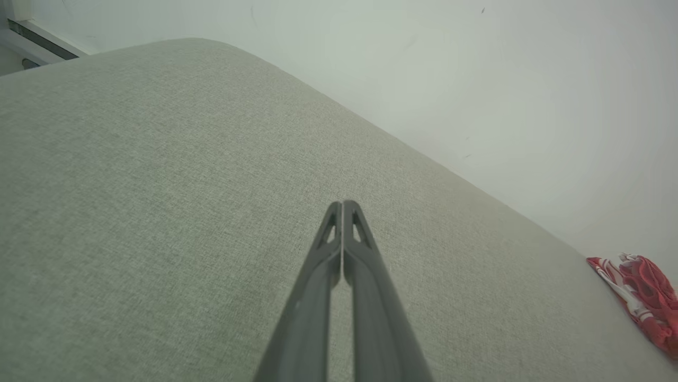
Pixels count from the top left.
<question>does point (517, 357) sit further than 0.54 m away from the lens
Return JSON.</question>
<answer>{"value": false}</answer>
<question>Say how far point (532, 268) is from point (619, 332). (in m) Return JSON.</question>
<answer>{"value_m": 0.186}</answer>
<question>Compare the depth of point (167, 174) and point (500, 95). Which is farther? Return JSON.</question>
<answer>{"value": "point (500, 95)"}</answer>
